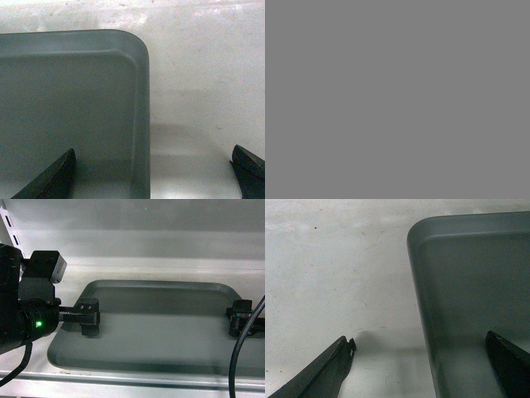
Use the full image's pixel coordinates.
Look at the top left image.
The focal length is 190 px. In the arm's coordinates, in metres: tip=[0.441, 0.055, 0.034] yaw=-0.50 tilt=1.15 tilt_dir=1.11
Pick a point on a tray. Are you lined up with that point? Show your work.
Tray: at (51, 98)
Where the gripper would land if lowered straight down: (151, 153)
Gap right in the image ≈ -0.070 m
Gap up in the image ≈ 0.044 m
Image right, in the arm's axes = (cos(yaw), sin(yaw)) = (cos(-0.50), sin(-0.50)) = (0.878, -0.479)
Image up, in the arm's axes = (-sin(yaw), cos(yaw)) = (0.479, 0.878)
Move = gap right × image right + gap up × image up = -0.070 × (0.878, -0.479) + 0.044 × (0.479, 0.878) = (-0.040, 0.072) m
New position = tip + move = (0.441, 0.055) + (-0.040, 0.072) = (0.401, 0.127) m
Distance to move = √((-0.040)² + 0.072²) = 0.082 m
Lined up (within 0.02 m)? 0.082 ≥ 0.02, so no
